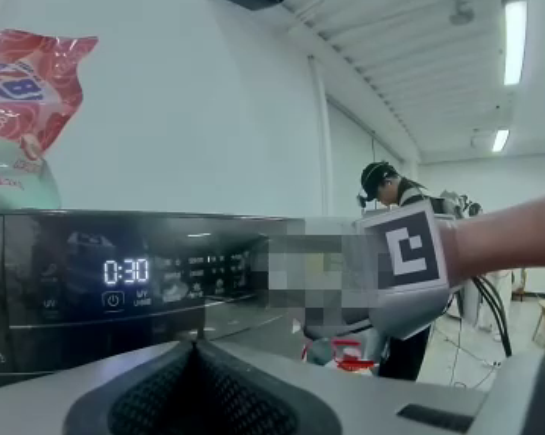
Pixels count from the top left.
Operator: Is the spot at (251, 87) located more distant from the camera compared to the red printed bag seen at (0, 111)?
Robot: yes
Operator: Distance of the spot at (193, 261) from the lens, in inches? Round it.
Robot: 8
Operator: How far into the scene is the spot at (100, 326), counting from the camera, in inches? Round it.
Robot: 5
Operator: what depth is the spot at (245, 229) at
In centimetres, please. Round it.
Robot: 27
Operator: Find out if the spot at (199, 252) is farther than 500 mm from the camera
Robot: no
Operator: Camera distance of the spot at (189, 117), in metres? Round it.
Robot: 1.16
